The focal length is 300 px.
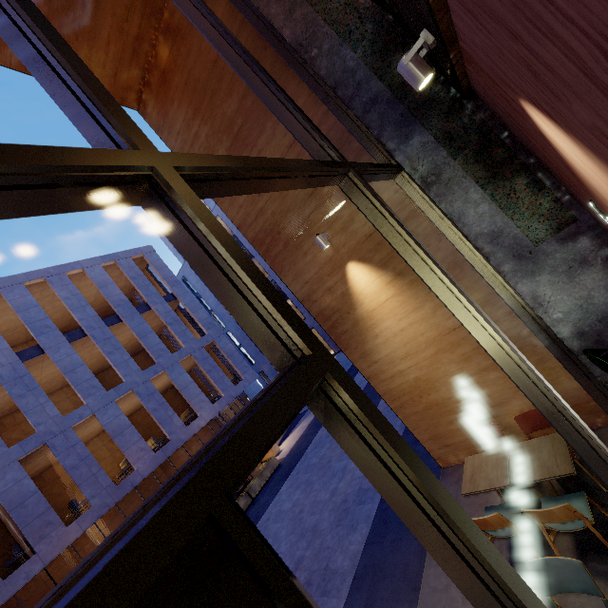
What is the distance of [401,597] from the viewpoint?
4734mm

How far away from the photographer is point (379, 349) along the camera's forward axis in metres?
5.61

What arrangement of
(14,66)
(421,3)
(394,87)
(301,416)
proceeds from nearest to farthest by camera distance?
(421,3) → (394,87) → (14,66) → (301,416)

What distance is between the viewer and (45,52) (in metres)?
1.20

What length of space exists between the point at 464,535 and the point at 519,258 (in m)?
4.06

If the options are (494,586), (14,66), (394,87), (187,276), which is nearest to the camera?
(494,586)

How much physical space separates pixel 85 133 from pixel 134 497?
24.5 metres

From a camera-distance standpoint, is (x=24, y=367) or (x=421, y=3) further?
(x=24, y=367)

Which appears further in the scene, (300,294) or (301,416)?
(301,416)

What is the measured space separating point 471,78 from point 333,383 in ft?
11.5

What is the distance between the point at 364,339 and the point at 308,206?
2622 millimetres

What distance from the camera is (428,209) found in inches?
171

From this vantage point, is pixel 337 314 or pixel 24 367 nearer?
pixel 337 314

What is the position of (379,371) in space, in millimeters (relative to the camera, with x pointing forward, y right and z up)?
(5785, 1437, -1293)

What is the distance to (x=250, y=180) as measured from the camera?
5.50 ft

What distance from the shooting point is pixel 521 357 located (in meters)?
2.59

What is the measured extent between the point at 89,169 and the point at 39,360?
19.6 metres

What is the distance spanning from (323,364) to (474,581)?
3.01 ft

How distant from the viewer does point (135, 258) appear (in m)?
21.5

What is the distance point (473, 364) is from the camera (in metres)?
4.85

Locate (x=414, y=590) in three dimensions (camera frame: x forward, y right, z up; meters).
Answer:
(4.67, 1.70, -4.40)

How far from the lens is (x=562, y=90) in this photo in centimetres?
133

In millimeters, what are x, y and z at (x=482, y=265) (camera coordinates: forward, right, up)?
(4250, 2490, 538)
